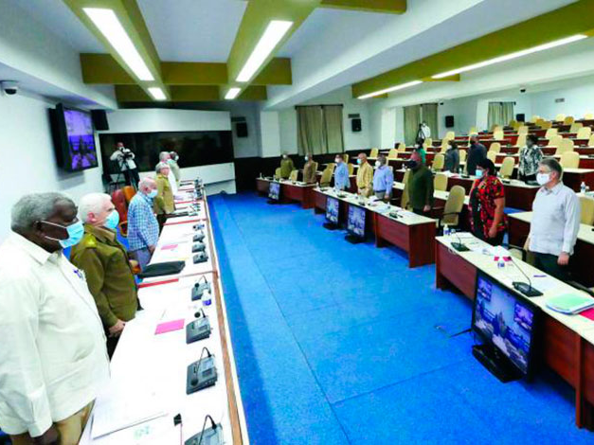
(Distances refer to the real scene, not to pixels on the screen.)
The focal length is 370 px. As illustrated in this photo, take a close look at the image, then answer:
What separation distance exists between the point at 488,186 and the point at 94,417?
175 inches

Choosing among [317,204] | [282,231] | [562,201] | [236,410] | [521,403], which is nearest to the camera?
[236,410]

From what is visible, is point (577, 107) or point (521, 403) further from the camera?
point (577, 107)

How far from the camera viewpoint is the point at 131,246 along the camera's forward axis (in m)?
4.34

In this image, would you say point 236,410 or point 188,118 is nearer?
point 236,410

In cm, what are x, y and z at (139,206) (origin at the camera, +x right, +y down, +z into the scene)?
(-176, -18, 417)

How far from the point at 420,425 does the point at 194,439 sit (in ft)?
5.51

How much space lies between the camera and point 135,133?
11.2m

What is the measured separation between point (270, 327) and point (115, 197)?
14.5 feet

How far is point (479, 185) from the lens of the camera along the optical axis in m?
4.50

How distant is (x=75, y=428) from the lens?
175 cm

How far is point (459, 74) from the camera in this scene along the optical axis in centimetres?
1130

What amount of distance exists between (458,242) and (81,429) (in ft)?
12.2

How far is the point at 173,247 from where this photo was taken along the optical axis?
4.48 metres

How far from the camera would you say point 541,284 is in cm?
288

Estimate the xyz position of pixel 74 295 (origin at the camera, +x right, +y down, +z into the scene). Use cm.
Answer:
(-108, 35, 181)

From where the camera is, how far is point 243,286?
519 cm

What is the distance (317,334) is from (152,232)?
2.26 metres

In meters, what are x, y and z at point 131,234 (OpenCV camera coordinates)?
(-1.93, 0.14, 4.35)

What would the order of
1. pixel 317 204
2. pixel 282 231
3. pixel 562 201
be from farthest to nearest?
pixel 317 204, pixel 282 231, pixel 562 201

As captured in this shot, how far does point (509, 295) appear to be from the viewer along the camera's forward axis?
2754mm

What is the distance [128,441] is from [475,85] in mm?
12181

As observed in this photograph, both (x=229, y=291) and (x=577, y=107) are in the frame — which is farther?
(x=577, y=107)
